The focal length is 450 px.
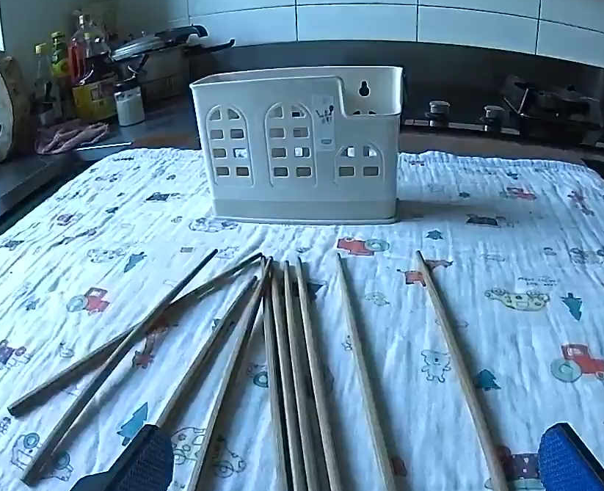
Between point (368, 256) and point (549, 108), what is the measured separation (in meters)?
0.729

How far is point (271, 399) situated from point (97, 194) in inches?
18.20

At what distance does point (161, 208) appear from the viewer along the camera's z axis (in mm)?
518

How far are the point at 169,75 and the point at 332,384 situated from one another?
109.8 cm

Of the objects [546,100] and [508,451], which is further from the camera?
[546,100]

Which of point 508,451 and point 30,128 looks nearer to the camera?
point 508,451

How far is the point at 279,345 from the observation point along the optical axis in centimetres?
28.5

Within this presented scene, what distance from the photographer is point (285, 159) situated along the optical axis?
419 millimetres

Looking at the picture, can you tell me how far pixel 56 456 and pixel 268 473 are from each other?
134 mm

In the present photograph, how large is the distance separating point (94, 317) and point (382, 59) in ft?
3.468

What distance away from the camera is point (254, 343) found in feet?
0.968

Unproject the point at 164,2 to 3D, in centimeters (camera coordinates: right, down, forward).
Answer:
(-43.8, -75.6, 121.0)

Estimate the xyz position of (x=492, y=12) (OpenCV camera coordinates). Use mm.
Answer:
(485, -646, 1023)

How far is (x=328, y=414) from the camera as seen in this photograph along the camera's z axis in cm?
23.6

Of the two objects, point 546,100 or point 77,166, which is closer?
point 546,100

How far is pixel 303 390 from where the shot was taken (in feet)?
0.819

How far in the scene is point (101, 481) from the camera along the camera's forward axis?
78 millimetres

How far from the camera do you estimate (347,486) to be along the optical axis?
19.8 centimetres

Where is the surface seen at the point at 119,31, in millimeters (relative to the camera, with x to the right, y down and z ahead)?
(-606, -708, 1279)

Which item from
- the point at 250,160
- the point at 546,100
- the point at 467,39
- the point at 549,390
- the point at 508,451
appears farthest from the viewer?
the point at 467,39

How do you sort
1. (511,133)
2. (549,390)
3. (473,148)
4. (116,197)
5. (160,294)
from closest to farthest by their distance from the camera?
(549,390)
(160,294)
(116,197)
(473,148)
(511,133)

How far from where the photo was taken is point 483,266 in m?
0.354

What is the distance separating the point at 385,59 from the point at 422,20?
0.152 meters
